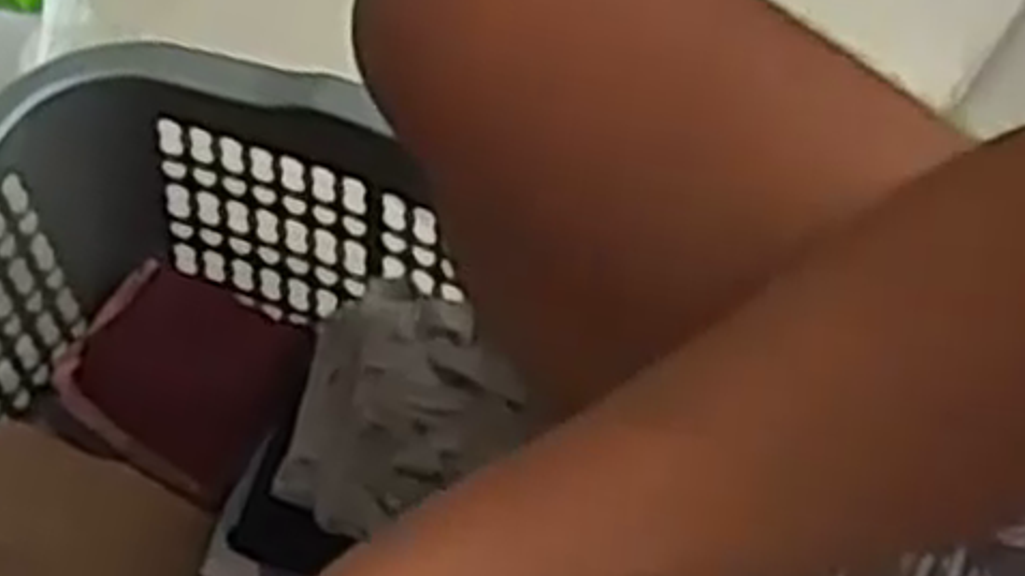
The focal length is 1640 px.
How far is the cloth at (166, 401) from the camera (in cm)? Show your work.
Edges: (91, 320), (274, 429)
Actual size ≈ 12.5 cm
Size in pixels = √((274 - 91)² + (429 - 320)²) = 213 px
Distance from the camera = focal length × actual size / size in pixels = 1640 × 12.5 / 213 = 96.2 cm
